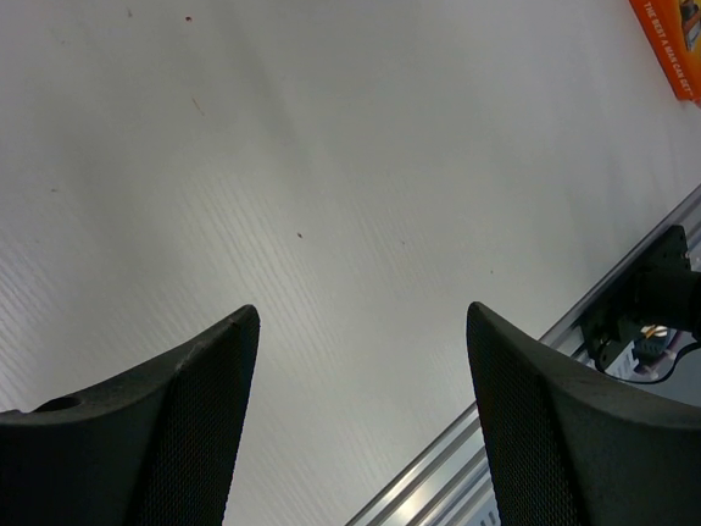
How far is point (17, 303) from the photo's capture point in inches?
9.29

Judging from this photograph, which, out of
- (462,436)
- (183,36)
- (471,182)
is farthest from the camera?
(462,436)

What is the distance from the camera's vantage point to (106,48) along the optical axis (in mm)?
242

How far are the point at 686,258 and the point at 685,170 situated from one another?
0.345 feet

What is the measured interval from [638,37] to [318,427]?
1.609ft

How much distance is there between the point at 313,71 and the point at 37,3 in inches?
5.73

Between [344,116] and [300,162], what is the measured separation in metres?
0.045

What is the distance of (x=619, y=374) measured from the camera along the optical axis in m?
0.520

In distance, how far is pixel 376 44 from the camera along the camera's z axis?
1.049 ft

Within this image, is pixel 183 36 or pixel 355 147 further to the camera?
pixel 355 147

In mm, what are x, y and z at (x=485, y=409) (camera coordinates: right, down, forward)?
(35, 38, 124)

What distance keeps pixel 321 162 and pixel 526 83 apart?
8.24 inches

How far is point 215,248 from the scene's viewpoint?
0.282 meters

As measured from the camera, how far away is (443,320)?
0.379 metres

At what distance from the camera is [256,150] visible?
11.32 inches

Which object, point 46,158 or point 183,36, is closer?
point 46,158

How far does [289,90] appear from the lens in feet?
0.961

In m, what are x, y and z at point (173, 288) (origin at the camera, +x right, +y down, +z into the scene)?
(-0.100, 0.014, 0.272)

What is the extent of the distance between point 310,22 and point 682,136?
48.0cm

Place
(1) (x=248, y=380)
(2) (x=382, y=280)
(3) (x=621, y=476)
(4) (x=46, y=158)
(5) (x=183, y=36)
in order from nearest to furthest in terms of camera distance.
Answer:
(3) (x=621, y=476) → (1) (x=248, y=380) → (4) (x=46, y=158) → (5) (x=183, y=36) → (2) (x=382, y=280)

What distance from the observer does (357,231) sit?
1.081ft

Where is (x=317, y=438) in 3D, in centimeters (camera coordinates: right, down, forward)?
(-2.3, 12.1, 33.2)

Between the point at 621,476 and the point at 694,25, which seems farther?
the point at 694,25
